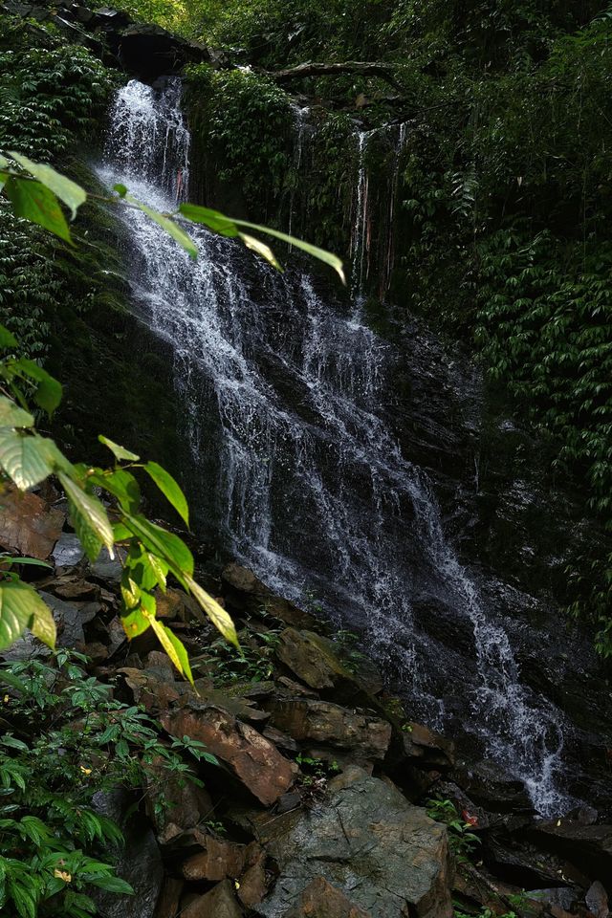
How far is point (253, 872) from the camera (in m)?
3.24
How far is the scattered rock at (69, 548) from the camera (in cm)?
538.3
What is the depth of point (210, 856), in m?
3.15
